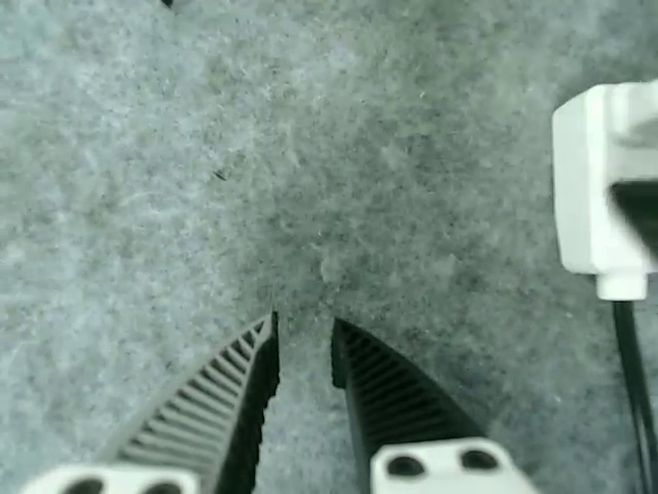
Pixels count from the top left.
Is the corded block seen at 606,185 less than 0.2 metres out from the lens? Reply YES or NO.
YES
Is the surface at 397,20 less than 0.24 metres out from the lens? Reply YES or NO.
YES
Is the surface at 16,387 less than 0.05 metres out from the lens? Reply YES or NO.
NO
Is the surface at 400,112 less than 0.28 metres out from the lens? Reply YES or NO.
YES
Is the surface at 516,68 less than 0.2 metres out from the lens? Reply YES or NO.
YES
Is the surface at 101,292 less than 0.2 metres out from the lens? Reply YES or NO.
YES
